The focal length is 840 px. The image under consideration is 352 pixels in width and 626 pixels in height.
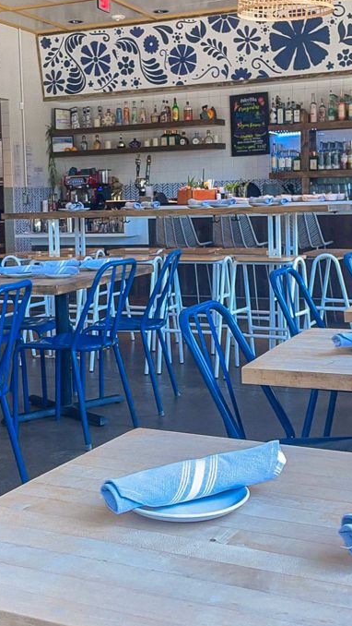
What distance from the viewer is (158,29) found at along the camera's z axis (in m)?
10.3

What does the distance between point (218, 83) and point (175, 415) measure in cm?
647

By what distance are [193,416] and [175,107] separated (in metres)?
6.71

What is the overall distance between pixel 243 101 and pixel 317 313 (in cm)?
757

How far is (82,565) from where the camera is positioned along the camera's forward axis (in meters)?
1.03

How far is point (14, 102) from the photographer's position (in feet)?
34.2

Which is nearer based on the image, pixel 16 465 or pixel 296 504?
pixel 296 504

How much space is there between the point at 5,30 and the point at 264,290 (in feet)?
15.8

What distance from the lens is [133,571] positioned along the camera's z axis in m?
1.01

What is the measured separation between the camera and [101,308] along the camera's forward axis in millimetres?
6881

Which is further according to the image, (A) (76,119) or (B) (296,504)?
(A) (76,119)

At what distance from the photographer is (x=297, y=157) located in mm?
10161

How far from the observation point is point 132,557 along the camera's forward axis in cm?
105

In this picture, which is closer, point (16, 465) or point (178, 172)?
point (16, 465)

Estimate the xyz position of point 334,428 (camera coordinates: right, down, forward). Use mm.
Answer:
(788, 572, 4312)

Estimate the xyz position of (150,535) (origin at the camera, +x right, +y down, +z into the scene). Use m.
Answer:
(-0.03, 0.29, 1.12)

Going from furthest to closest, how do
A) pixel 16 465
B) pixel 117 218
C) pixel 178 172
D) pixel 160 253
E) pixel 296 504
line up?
pixel 178 172 → pixel 117 218 → pixel 160 253 → pixel 16 465 → pixel 296 504

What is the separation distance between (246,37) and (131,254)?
450 centimetres

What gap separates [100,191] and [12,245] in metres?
1.42

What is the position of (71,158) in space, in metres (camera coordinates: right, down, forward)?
(-1.44, -2.13, 11.37)

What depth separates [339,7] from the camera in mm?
9485

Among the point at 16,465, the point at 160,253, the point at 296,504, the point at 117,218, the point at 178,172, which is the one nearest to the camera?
the point at 296,504

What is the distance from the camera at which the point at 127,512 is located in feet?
3.97
